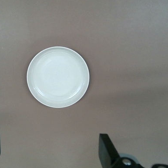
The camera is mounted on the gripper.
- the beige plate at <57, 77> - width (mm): 199
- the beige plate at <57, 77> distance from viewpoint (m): 0.554
